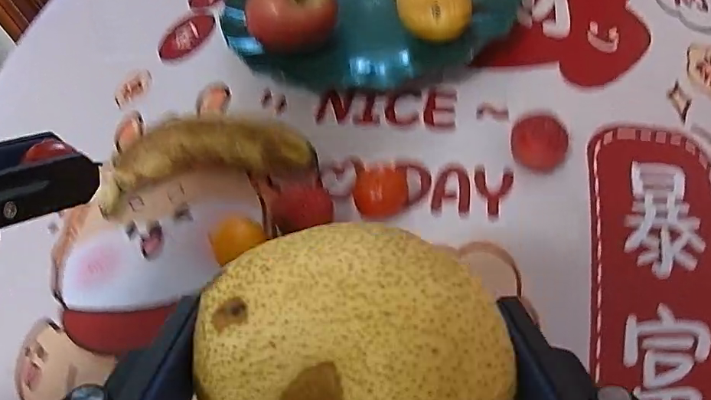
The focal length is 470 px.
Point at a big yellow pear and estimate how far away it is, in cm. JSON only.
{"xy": [353, 364], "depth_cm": 7.9}
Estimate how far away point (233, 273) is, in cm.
9.6
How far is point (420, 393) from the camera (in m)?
0.08
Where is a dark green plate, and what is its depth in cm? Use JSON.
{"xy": [379, 57], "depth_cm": 31.6}
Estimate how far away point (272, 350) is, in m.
0.08
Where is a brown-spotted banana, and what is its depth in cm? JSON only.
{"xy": [214, 149], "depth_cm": 27.7}
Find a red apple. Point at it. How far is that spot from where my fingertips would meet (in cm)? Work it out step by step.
Where the fingertips would meet: at (353, 307), depth: about 12.9 cm
Red apple: at (292, 9), depth: about 29.5 cm
Forward = object depth - fingertip depth = 29.5 - 12.9 = 16.6 cm
Right of the fingertips: about -3.9 cm
Down from the fingertips: about -14.8 cm
Distance = sqrt(forward^2 + right^2 + down^2) = sqrt(16.6^2 + (-3.9)^2 + (-14.8)^2) = 22.6 cm
